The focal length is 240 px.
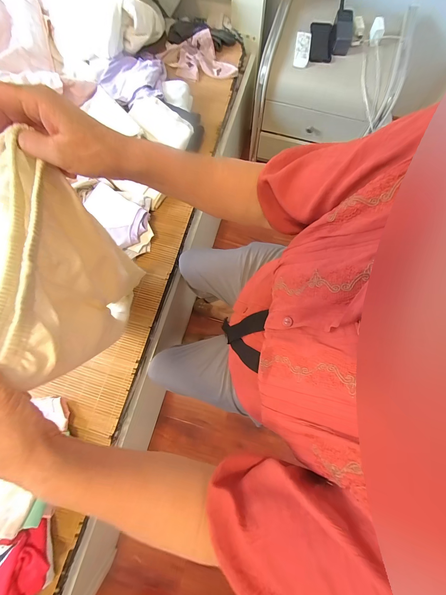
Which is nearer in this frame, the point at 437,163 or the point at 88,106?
the point at 437,163

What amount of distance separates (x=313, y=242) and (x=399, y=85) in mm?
953

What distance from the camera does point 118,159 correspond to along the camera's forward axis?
9.65 inches

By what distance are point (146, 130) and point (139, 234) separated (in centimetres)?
36.1

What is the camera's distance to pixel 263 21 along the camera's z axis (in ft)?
3.567

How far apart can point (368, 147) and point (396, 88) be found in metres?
0.913

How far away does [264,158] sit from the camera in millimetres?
1187

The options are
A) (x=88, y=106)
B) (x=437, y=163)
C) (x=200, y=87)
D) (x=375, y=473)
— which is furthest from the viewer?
(x=200, y=87)

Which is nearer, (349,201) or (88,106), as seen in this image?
(349,201)

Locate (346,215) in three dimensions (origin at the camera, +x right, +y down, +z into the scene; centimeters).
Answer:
(13.2, -8.8, 25.7)

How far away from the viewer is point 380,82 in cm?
83.0

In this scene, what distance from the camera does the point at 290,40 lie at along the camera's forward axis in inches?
33.77

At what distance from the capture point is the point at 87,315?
0.332 meters

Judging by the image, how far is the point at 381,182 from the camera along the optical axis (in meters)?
0.217

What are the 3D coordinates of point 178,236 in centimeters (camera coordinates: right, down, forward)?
(-14.2, -19.0, 75.9)

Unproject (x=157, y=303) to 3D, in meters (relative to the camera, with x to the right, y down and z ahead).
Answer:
(-0.193, 0.019, 0.710)

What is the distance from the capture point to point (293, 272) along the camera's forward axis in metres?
0.305

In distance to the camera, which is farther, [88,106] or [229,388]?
[88,106]

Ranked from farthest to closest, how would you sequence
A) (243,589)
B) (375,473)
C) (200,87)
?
1. (200,87)
2. (243,589)
3. (375,473)

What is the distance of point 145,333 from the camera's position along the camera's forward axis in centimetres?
68.9

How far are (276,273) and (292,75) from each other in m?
0.953

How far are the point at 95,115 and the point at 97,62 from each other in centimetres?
28.3

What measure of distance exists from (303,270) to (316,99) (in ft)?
3.133
